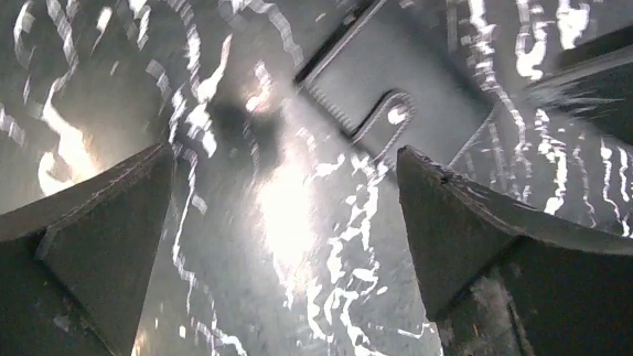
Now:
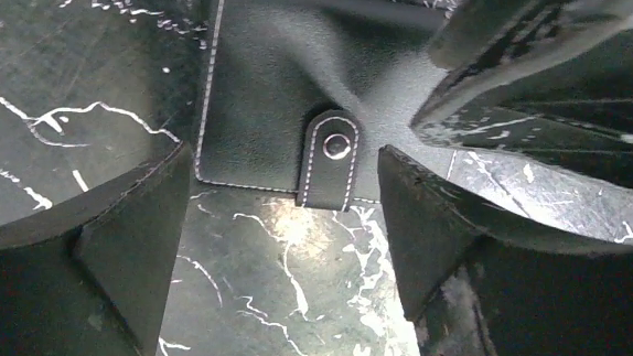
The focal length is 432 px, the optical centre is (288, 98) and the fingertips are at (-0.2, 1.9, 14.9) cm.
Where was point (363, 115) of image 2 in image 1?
[420, 103]
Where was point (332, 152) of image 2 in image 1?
[392, 117]
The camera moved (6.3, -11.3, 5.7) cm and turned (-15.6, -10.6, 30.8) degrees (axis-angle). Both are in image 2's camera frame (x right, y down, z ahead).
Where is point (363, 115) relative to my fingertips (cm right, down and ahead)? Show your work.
In image 1: (420, 103)
Lens distortion: small
Corrected for the turn = (420, 103) rotated by (15.6, 10.6, -30.8) degrees = (469, -119)
Disparity in y = -119 - 115 = -234 px
Pixels from centre = -119 - 98 = -217 px
Depth = (focal length * move down - pixels from centre * move ahead) / disparity = (432 * (-11.3) - (-217) * 5.7) / (-234) = (-4881.6 - (-1236.9)) / (-234) = -3644.7 / (-234) = 15.6 cm
Right of the camera = (x - centre x) * depth / focal length = (363 - 288) * 15.6 / 432 = 2.7 cm
Down from the camera = (y - centre y) * depth / focal length = (115 - 98) * 15.6 / 432 = 0.6 cm
From the fingertips = (right, down, depth) - fingertips = (2.7, 0.6, 15.6) - (-0.2, 1.9, 14.9) = (2.9, -1.3, 0.7) cm
Between the fingers? maybe
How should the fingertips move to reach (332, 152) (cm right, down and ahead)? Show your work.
In image 1: (392, 117)
Lens distortion: small
Corrected for the turn = (392, 117) rotated by (15.6, 10.6, -30.8) degrees = (446, -86)
Disparity in y = -86 - 152 = -238 px
Pixels from centre = -86 - 98 = -184 px
Depth = (focal length * move down - pixels from centre * move ahead) / disparity = (432 * (-11.3) - (-184) * 5.7) / (-238) = (-4881.6 - (-1048.8)) / (-238) = -3832.8 / (-238) = 16.1 cm
Right of the camera = (x - centre x) * depth / focal length = (332 - 288) * 16.1 / 432 = 1.6 cm
Down from the camera = (y - centre y) * depth / focal length = (152 - 98) * 16.1 / 432 = 2.0 cm
From the fingertips = (right, down, depth) - fingertips = (1.6, 2.0, 16.1) - (-0.2, 1.9, 14.9) = (1.8, 0.1, 1.2) cm
Between the fingers? maybe
